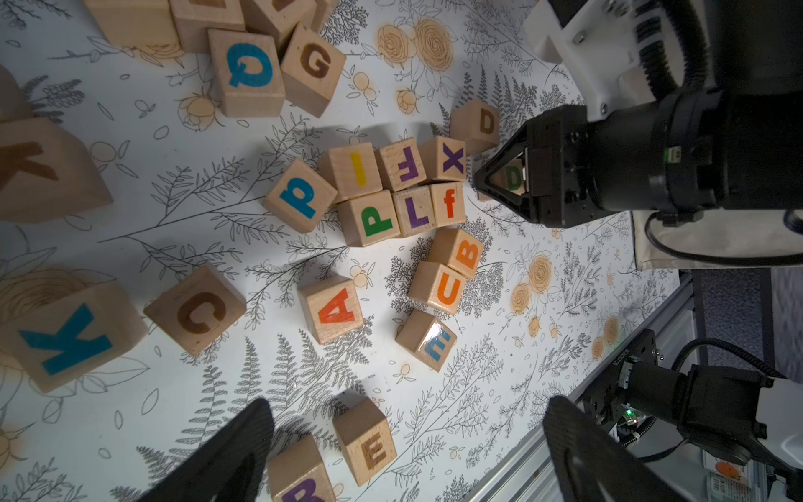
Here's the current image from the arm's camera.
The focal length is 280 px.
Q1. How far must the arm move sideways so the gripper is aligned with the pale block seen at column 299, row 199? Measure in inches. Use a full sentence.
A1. The left-right offset of the pale block seen at column 299, row 199 with respect to the end effector is 2.3 in left.

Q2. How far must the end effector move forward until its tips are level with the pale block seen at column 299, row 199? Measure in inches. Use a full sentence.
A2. The remaining forward travel before the fingers are even with the pale block seen at column 299, row 199 is 3.6 in.

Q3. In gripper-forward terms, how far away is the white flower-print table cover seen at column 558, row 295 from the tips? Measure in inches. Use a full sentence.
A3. Measured along the approach axis, the fingertips are short of the white flower-print table cover by 8.4 in.

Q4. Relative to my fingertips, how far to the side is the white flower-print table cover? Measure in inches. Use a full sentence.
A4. I need to move sideways to line up with the white flower-print table cover, and the move is 7.2 in right.

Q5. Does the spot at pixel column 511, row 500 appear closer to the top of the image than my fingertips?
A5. No.

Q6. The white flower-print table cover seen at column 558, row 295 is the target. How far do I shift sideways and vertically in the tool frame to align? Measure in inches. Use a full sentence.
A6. In the gripper's own frame, pointing the fingers straight at the white flower-print table cover seen at column 558, row 295 calls for a shift of 7.2 in right and 4.3 in down.

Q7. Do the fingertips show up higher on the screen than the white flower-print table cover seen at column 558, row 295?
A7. No.

